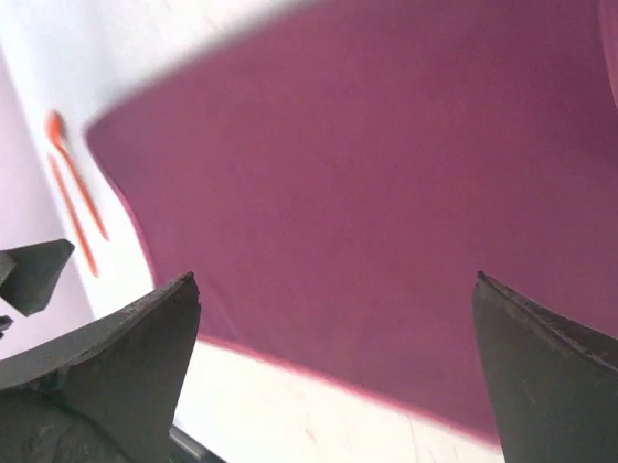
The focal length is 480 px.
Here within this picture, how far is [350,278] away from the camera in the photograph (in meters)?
0.281

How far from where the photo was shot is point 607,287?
17.1 centimetres

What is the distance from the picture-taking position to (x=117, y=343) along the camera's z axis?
0.096 meters

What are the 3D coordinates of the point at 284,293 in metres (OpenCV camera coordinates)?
(-0.017, 0.044, 0.341)

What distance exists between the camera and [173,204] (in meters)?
0.431

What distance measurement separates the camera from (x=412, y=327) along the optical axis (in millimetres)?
256

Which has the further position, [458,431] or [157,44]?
[157,44]

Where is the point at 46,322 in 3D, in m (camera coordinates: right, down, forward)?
(-0.451, 0.157, 0.847)

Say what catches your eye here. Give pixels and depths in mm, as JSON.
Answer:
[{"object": "utensils", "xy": [80, 178], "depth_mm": 614}]

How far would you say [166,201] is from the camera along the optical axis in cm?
44.2

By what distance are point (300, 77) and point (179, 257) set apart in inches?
10.08

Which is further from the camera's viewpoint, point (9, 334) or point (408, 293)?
point (9, 334)

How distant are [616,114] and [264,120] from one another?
0.197 meters

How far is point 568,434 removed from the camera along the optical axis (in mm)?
84

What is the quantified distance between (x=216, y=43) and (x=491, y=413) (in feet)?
0.892

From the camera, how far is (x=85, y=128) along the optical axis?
1.781 ft

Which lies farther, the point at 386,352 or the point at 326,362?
the point at 326,362

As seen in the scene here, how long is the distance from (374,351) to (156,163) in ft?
0.871
